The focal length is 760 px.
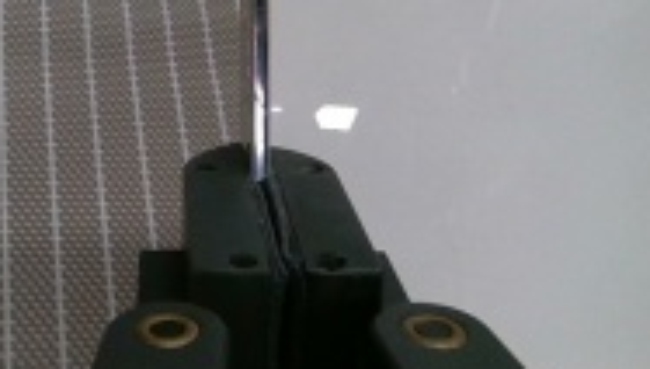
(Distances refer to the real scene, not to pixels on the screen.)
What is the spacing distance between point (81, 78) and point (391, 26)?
0.321 ft

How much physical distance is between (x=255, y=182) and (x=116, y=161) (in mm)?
112

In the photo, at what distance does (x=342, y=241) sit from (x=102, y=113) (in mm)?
139

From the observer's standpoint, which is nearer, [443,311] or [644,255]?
[443,311]

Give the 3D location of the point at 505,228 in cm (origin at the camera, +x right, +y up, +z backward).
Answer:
(3.5, -0.9, -16.2)

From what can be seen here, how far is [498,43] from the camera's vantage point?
0.554 ft

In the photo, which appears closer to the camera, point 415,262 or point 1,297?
point 415,262

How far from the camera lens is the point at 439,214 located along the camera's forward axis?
154 mm

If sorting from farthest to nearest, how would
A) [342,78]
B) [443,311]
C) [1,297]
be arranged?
[1,297]
[342,78]
[443,311]

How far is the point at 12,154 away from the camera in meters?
0.19

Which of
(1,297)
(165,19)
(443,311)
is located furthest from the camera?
(165,19)

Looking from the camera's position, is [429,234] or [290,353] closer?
[290,353]

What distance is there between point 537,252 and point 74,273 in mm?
106

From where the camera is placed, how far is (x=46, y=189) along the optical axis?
188 mm

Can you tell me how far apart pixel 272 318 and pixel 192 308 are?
1.0 cm

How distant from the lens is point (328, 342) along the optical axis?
8.1 cm

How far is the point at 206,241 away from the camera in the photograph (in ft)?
0.27

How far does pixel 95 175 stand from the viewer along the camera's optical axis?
197mm

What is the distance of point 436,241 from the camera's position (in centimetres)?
15.2

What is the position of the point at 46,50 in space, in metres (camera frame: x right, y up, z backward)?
(-0.080, 0.039, -0.208)

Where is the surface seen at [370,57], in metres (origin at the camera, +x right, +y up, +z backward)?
(0.008, 0.025, -0.152)

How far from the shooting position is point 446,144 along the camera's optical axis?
15.8 centimetres
